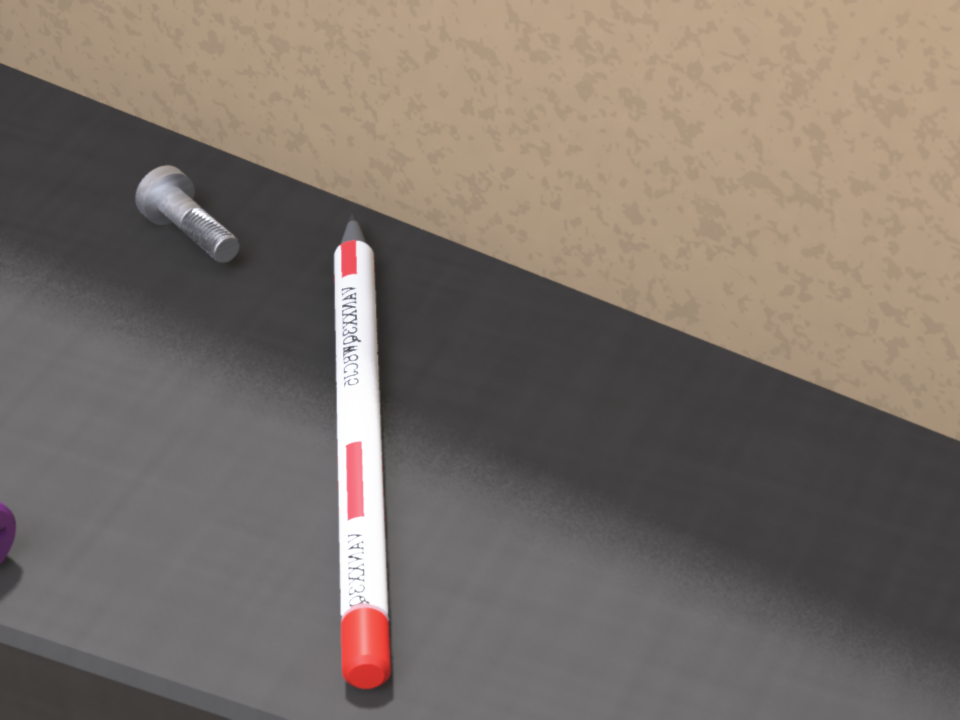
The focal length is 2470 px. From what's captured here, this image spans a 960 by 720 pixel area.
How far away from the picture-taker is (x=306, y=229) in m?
0.487

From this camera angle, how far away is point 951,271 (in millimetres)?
416

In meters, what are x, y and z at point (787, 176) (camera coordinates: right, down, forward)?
(0.053, -0.032, 0.425)

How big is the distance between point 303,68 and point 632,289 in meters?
0.079

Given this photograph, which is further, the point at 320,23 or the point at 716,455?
the point at 320,23

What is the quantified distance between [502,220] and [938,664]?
0.423 ft

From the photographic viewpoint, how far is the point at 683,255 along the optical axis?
45.0 cm

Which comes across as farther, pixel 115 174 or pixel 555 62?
pixel 115 174

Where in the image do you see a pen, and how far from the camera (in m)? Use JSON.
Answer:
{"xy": [360, 467], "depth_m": 0.420}

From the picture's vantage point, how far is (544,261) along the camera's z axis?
1.547 feet

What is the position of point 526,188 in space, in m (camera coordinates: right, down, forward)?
(0.009, -0.032, 0.464)

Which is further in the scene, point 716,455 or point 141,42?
point 141,42

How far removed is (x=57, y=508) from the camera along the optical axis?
0.424 m

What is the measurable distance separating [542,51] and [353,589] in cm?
10.7

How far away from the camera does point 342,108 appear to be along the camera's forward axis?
0.481 m

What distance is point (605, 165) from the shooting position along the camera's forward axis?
449 millimetres

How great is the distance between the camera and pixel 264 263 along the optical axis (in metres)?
0.478
